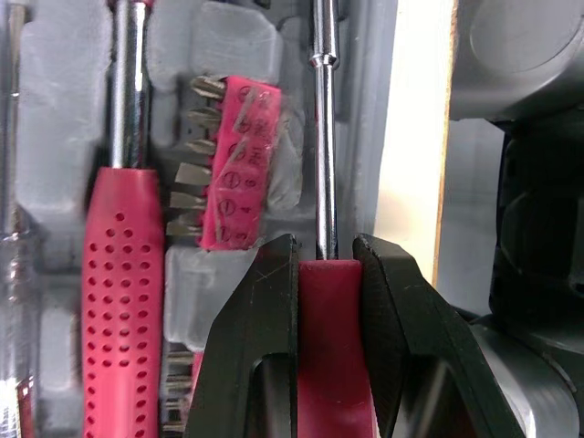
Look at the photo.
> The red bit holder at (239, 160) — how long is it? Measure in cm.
4.8
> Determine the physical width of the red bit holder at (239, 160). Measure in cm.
1.6
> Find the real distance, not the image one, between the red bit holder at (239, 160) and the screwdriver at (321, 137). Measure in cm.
2.4
